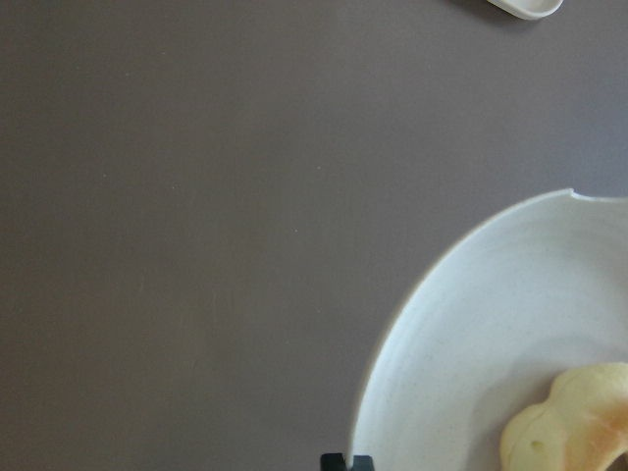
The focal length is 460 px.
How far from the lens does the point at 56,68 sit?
247 mm

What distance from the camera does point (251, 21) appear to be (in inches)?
11.05

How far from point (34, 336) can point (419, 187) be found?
0.800 feet

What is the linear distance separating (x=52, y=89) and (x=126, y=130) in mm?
42

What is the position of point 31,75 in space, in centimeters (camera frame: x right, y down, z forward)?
(-15.2, -8.8, 24.4)

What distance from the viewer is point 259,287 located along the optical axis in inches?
10.78

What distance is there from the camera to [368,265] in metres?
0.295

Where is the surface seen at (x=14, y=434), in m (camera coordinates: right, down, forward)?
(-0.154, 0.101, 0.233)

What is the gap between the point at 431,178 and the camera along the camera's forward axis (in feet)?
1.022

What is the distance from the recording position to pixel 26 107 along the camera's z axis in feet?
0.794

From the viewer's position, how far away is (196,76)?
0.269 meters

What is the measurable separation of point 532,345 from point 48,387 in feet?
0.778

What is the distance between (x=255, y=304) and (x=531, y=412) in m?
0.155

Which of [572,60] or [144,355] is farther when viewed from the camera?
[572,60]

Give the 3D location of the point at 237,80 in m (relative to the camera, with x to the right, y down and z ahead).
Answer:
(-0.046, -0.095, 0.276)

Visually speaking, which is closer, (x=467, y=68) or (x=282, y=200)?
(x=282, y=200)

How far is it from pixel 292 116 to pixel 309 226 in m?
0.069

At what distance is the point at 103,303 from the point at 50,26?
15.4cm

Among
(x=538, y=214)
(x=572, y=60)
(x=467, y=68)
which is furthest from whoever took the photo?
(x=572, y=60)

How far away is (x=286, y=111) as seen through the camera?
0.284 metres

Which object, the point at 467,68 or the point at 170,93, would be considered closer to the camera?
the point at 170,93

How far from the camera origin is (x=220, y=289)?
0.267 meters

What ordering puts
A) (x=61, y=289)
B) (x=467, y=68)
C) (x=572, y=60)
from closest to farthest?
(x=61, y=289) → (x=467, y=68) → (x=572, y=60)
